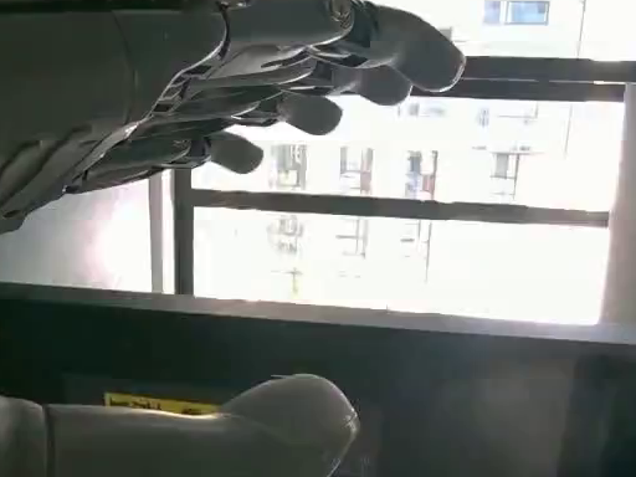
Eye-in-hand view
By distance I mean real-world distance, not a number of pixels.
Prompt: Let me check the distance from the spot at (558,451) to the spot at (384,417).
Response: 3.8 inches

Prompt: How far is the spot at (538,450) from the spot at (439,350)?
Response: 3.1 inches

Prompt: Guess how far the spot at (384,417) is from the lens.
Response: 11.8 inches

